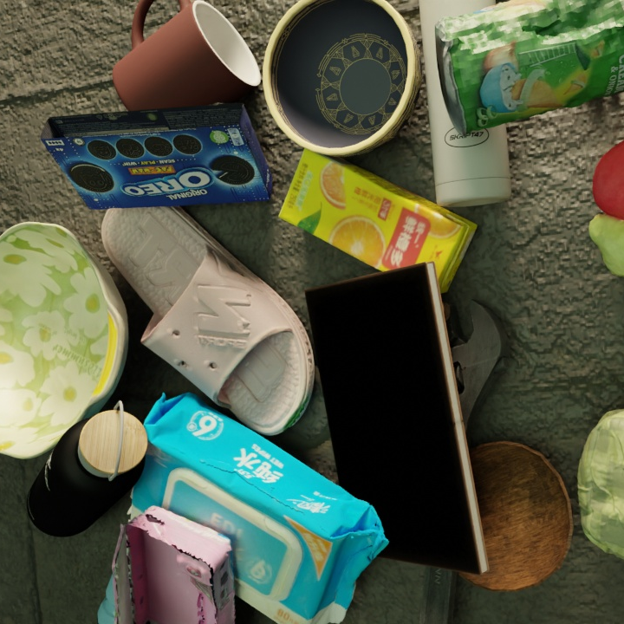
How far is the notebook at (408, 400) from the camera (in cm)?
57.3
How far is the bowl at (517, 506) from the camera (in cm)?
56.6
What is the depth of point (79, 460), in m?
0.566
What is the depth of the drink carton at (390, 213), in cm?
58.2
